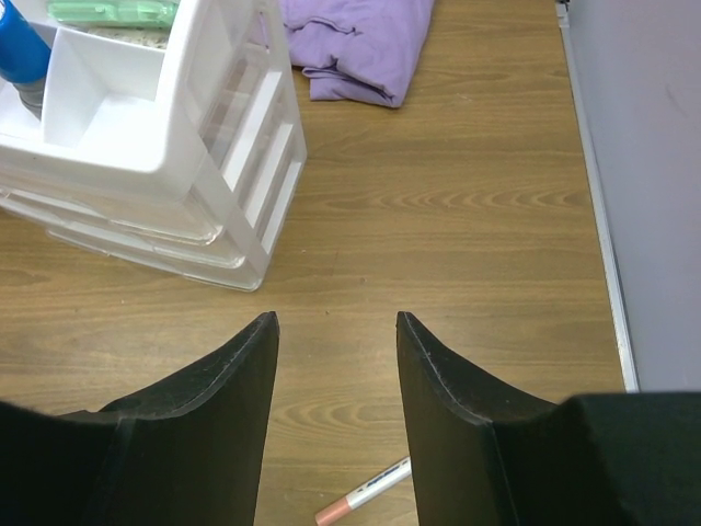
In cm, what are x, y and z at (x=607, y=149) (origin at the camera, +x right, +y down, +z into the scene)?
(29.9, -13.6, 50.1)

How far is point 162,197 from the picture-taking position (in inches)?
9.39

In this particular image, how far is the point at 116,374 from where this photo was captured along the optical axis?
402mm

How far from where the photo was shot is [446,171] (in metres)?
0.47

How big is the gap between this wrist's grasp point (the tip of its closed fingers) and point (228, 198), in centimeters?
17.9

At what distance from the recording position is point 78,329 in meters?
0.42

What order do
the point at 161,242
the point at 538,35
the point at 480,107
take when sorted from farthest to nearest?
the point at 538,35 → the point at 480,107 → the point at 161,242

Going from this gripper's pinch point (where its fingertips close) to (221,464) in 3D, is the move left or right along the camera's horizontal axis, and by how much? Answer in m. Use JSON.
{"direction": "left", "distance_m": 0.021}

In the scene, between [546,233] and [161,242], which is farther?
[546,233]

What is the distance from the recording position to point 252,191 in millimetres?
358

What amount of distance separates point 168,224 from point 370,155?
25.7 centimetres

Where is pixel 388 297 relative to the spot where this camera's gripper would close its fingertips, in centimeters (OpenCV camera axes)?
(4.0, 1.2, 27.5)

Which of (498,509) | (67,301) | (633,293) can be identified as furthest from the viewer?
(633,293)

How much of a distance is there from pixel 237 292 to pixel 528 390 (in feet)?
0.96

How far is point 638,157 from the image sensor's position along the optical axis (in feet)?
1.50

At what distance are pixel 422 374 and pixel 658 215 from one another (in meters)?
0.45

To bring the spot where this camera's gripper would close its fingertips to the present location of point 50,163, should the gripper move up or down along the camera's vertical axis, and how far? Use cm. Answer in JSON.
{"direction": "up", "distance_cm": 7.4}

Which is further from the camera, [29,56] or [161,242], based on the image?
[161,242]

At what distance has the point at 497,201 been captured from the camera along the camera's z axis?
0.46m

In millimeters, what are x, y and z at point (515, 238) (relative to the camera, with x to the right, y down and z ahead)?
(167, -28, 443)

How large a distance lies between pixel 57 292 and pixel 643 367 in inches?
23.42

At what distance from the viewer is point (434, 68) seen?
0.51 meters

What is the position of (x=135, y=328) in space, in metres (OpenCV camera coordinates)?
(-0.212, 0.061, 0.416)

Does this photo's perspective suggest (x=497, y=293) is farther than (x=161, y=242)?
Yes

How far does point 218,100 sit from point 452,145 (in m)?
0.29

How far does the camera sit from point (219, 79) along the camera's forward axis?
0.835 feet

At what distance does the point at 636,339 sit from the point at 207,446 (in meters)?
0.48
